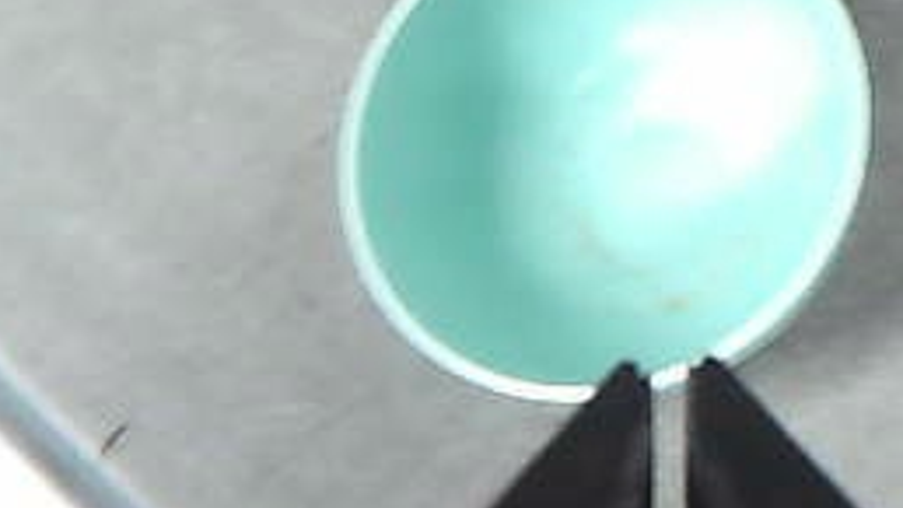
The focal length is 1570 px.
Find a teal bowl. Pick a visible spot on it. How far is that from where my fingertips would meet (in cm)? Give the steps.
Where the fingertips would meet: at (674, 413), depth ≈ 12.3 cm
Teal bowl: at (607, 110), depth ≈ 40.6 cm
Ahead = object depth - fingertip depth = 40.6 - 12.3 = 28.3 cm
Right of the fingertips ≈ -1.5 cm
Down from the fingertips ≈ -1.0 cm
Total distance = √(ahead² + right² + down²) = √(28.3² + (-1.5)² + (-1.0)²) = 28.4 cm
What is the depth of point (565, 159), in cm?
40.3
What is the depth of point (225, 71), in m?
0.445
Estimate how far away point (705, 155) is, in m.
0.399
